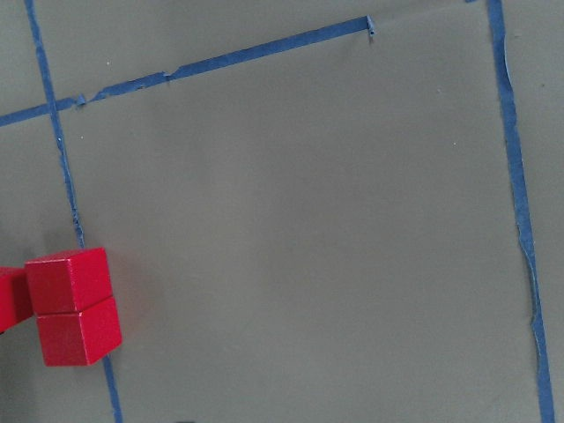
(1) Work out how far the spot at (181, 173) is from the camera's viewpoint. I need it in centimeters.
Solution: Around 37 cm.
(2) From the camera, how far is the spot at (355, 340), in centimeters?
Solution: 35 cm, roughly.
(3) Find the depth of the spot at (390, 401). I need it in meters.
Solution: The spot at (390, 401) sits about 0.35 m away.
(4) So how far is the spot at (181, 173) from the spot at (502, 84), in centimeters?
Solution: Close to 27 cm.
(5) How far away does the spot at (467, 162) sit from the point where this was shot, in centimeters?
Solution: Its depth is about 32 cm.
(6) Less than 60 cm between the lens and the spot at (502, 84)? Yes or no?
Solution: Yes
